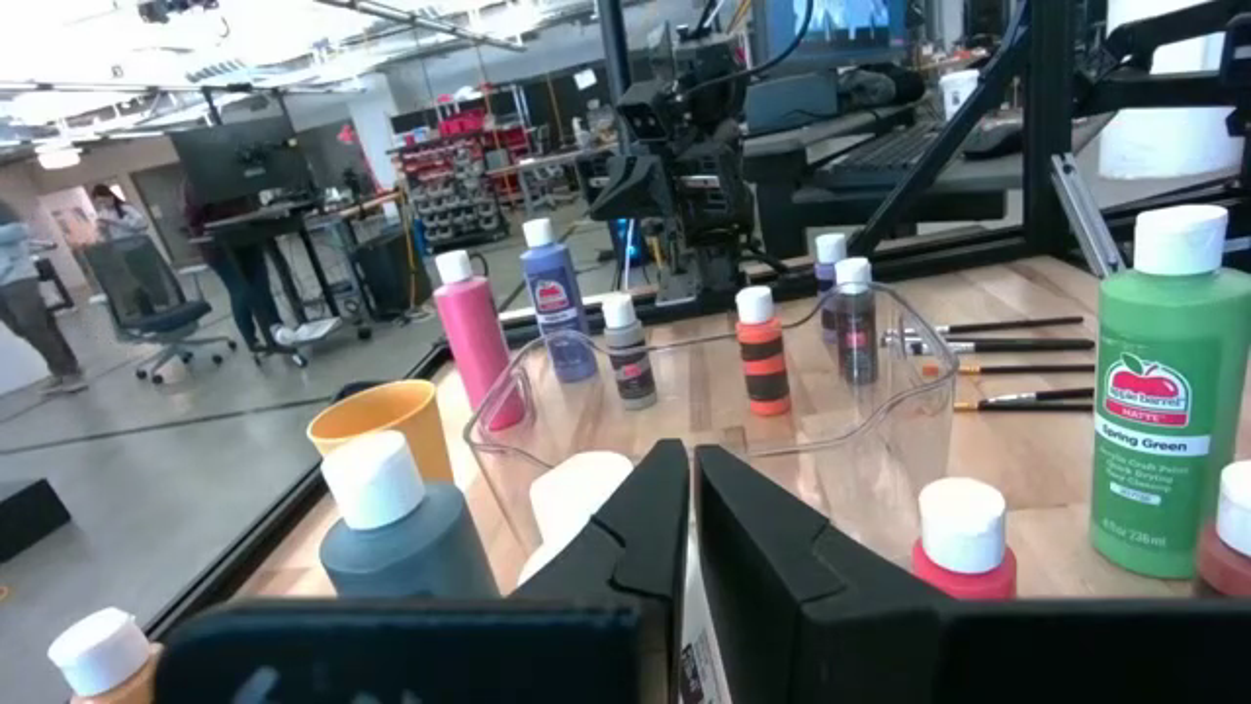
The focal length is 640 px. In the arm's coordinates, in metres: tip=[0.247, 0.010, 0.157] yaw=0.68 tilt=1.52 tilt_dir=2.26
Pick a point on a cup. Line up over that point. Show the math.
Cup: pixel (345, 421)
Going straight down, the gripper lands: below the picture
Gap right in the picture ≈ -0.224 m
Gap up in the picture ≈ 0.273 m
Picture right, in the arm's axes = (cos(yaw), sin(yaw)) = (cos(0.68), sin(0.68)) = (0.778, 0.629)
Picture up, in the arm's axes = (-sin(yaw), cos(yaw)) = (-0.629, 0.778)
Move = gap right · picture right + gap up · picture up = -0.224 · (0.778, 0.629) + 0.273 · (-0.629, 0.778) = (-0.346, 0.071) m
Goal = tip + move = (0.247, 0.010) + (-0.346, 0.071) = (-0.099, 0.081) m
Distance to move = √((-0.346)² + 0.071²) = 0.353 m
Lined up before moving (within 0.02 m)? 0.353 ≥ 0.02, so no
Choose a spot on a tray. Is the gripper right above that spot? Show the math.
Tray: pixel (853, 450)
Going straight down, the gripper lands: below the picture
Gap right in the picture ≈ 0.075 m
Gap up in the picture ≈ 0.174 m
Picture right, in the arm's axes = (cos(yaw), sin(yaw)) = (cos(0.68), sin(0.68)) = (0.778, 0.629)
Picture up, in the arm's axes = (-sin(yaw), cos(yaw)) = (-0.629, 0.778)
Move = gap right · picture right + gap up · picture up = 0.075 · (0.778, 0.629) + 0.174 · (-0.629, 0.778) = (-0.051, 0.183) m
Goal = tip + move = (0.247, 0.010) + (-0.051, 0.183) = (0.196, 0.193) m
Distance to move = √((-0.051)² + 0.183²) = 0.190 m
Lined up (within 0.02 m)? 0.190 ≥ 0.02, so no
